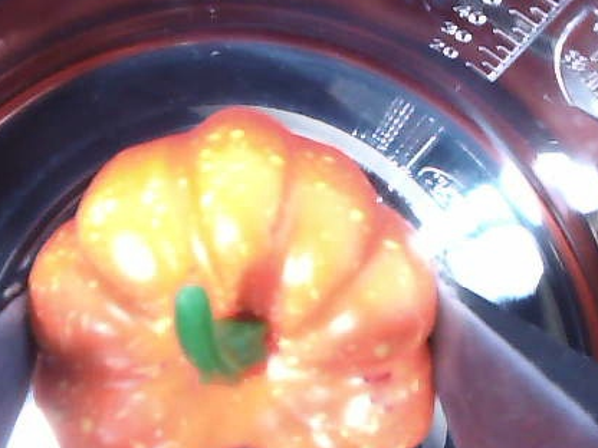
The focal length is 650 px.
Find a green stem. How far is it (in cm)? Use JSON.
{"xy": [223, 348], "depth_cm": 10.9}
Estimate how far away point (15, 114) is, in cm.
17.3
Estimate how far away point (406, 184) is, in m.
0.18
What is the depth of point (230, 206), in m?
0.11
